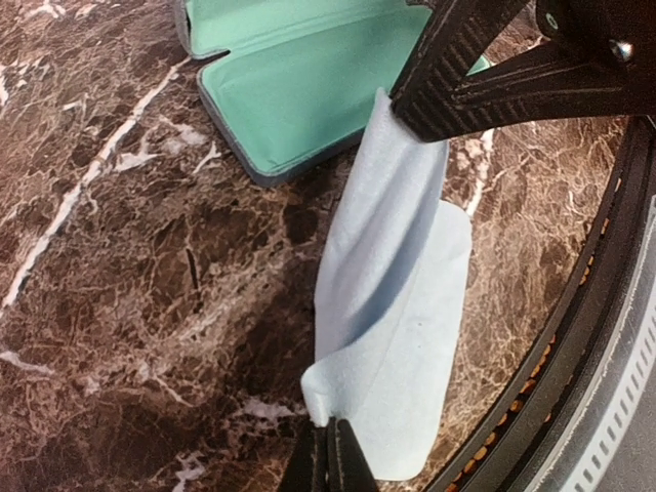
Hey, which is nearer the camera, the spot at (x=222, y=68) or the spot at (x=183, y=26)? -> spot at (x=183, y=26)
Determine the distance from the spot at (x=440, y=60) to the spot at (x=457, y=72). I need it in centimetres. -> 0.5
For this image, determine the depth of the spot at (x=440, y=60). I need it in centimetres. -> 7.5
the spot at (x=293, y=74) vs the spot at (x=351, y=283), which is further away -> spot at (x=293, y=74)
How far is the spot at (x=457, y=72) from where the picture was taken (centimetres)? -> 7.6
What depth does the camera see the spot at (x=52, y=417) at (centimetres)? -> 10.9
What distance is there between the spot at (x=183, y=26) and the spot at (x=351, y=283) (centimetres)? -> 12.1
